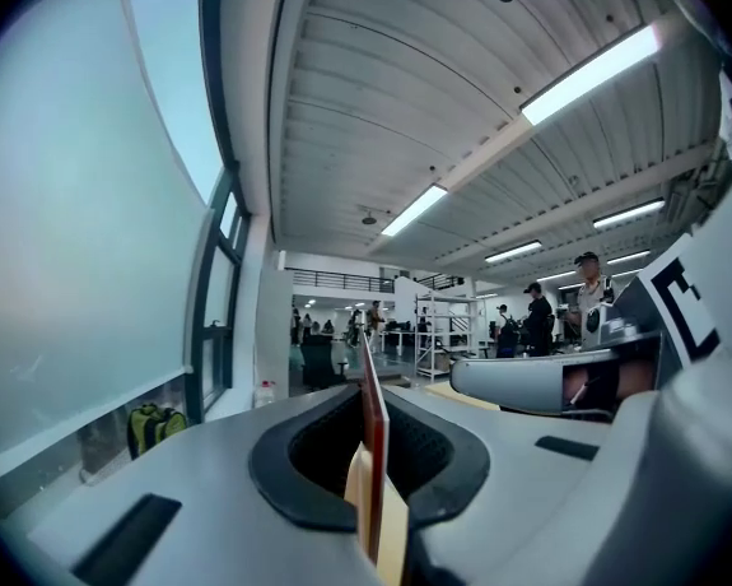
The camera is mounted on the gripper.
Along the viewing direction, how far away is the spot at (206, 368)?
A) 1.51 m
B) 2.46 m
A) 1.51 m
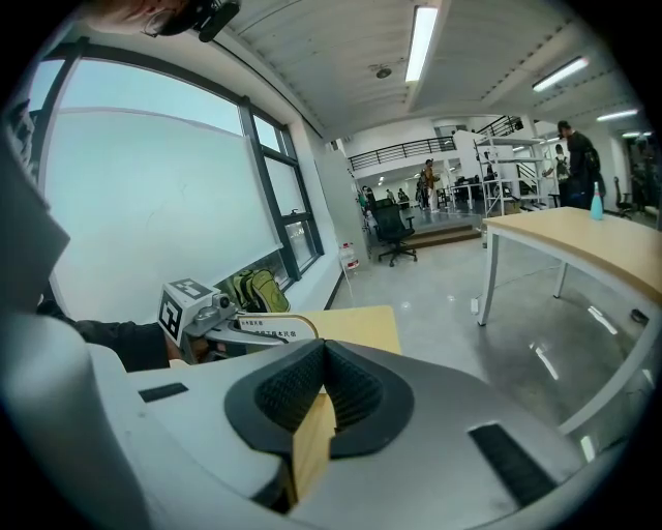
Along the viewing direction, how far away is the spot at (410, 223)?
A) 3.38 m
B) 2.24 m
C) 7.70 m
D) 5.10 m
B) 2.24 m
